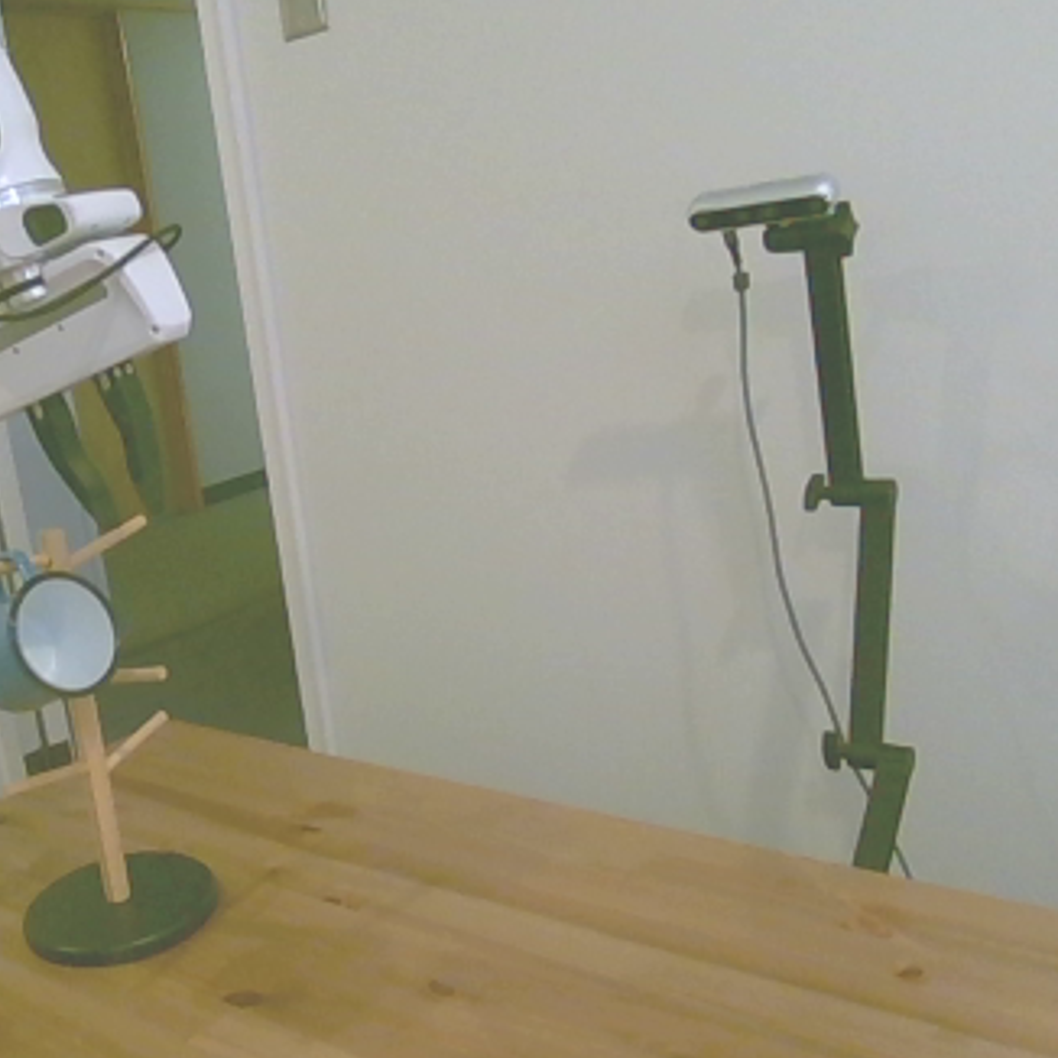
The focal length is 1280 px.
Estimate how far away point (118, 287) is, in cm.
79.5
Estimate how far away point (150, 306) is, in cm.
78.6
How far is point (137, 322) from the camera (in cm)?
79.7
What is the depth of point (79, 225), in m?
0.78
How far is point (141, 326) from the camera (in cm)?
79.6
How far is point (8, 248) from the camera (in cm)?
79.9
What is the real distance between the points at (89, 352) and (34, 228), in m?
0.08
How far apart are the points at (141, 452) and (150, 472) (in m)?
0.01
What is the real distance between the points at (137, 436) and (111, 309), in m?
0.09
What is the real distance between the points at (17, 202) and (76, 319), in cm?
7.9
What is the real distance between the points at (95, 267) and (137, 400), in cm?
9.2
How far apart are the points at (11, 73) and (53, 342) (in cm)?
17.0
